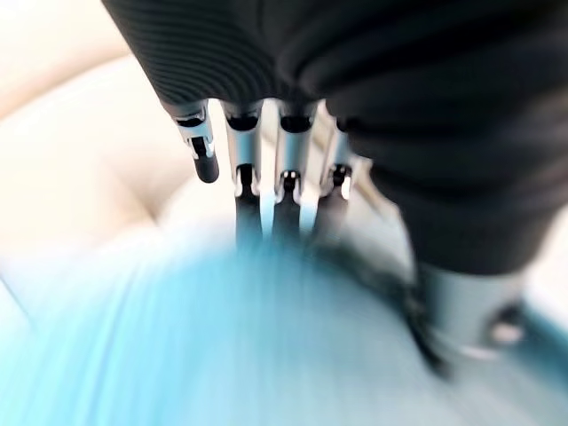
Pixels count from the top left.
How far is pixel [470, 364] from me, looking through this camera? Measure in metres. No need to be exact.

0.09 metres.

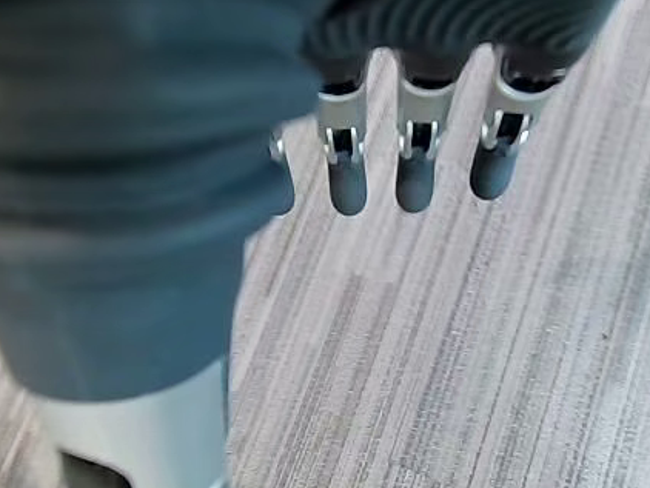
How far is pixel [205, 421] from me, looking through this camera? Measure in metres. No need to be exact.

0.06 metres.

